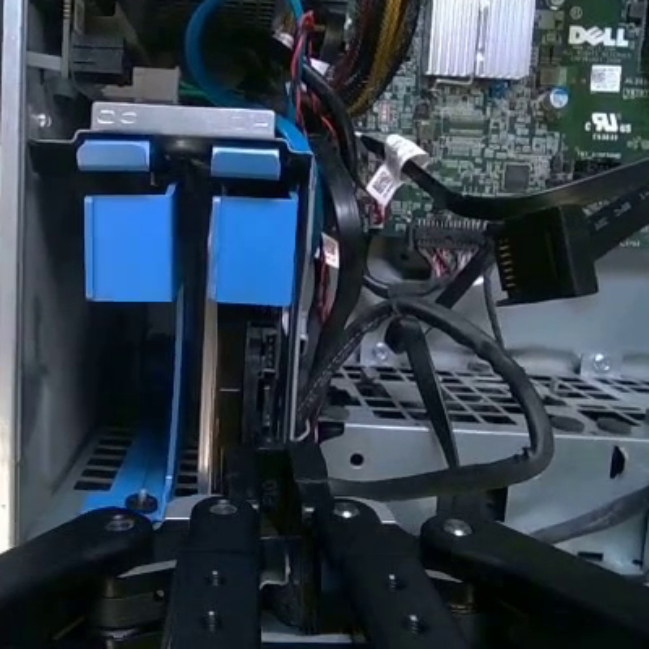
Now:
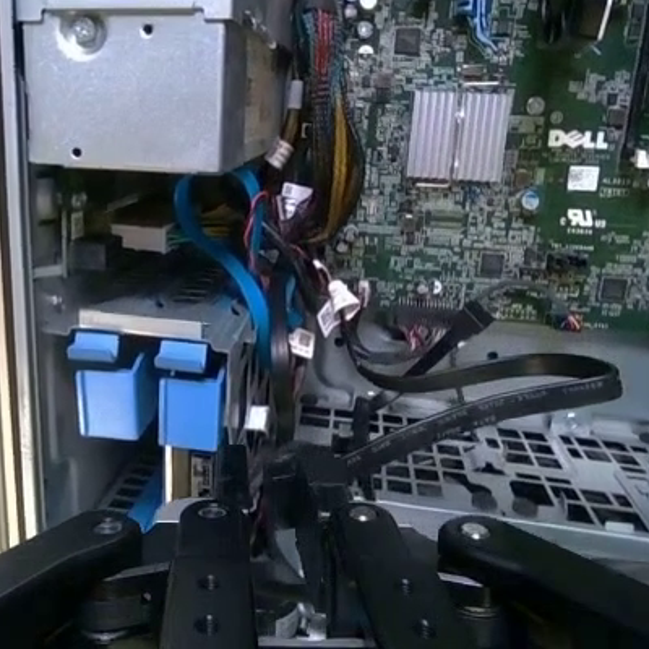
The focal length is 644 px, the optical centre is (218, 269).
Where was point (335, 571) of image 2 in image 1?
on the gripper
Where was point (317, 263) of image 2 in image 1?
[356, 133]
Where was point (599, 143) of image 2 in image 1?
[619, 41]
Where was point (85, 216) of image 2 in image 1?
[86, 14]
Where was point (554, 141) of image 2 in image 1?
[574, 39]
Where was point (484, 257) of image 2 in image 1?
[508, 168]
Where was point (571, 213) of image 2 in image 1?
[596, 117]
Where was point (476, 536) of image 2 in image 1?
on the gripper
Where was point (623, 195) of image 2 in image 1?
[647, 96]
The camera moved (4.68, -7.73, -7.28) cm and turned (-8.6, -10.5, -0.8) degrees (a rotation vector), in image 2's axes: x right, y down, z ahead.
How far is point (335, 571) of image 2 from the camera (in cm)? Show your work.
Same point in image 1: it moves with the camera, so can't triangulate
Estimated depth ≈ 10.1 cm
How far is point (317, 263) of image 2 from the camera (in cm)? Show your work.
Same point in image 1: (356, 133)
Lens distortion: small
Corrected for the turn = (356, 133) rotated by (8.6, 10.5, 0.8) degrees = (499, 19)
Disparity in y = 19 − 263 = -244 px
Pixels from centre = 19 − 269 = -250 px
Depth = (focal length × move down − pixels from centre × move ahead) / disparity = (644 × (-7.73) − (-250) × (-7.28)) / (-244) = (-4978.12 − 1820) / (-244) = -6798.12 / (-244) = 27.9 cm
